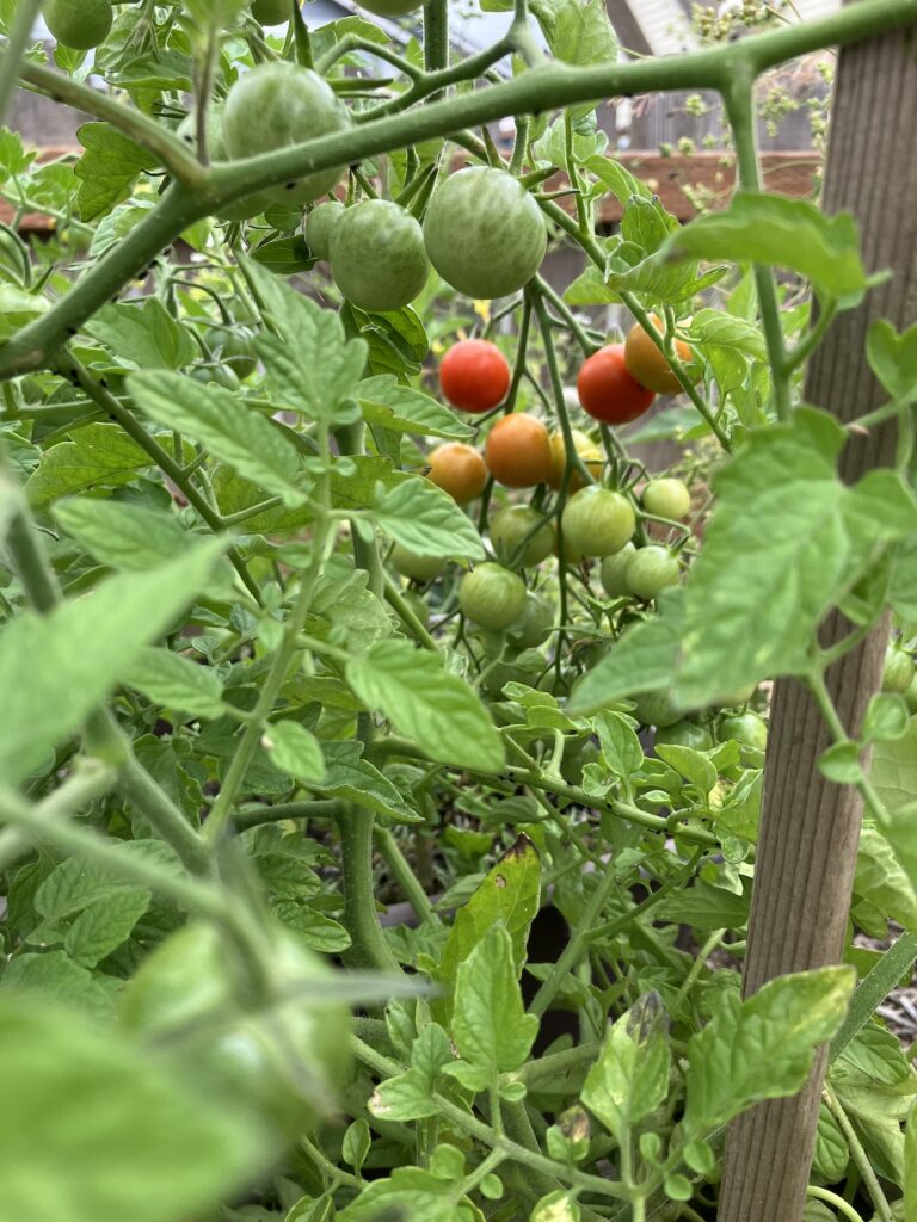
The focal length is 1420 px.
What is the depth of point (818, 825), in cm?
29.9
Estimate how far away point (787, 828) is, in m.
0.303
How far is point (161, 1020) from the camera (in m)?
0.193
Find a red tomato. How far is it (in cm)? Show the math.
Location: (611, 388)
Edge pixels: (591, 356), (631, 419)
Size in the image = √((631 - 591)² + (419 - 356)²) = 75 px
Actual size ≈ 2.6 cm
Distance = focal length · actual size / size in the image = 1420 · 2.6 / 75 = 49.2 cm
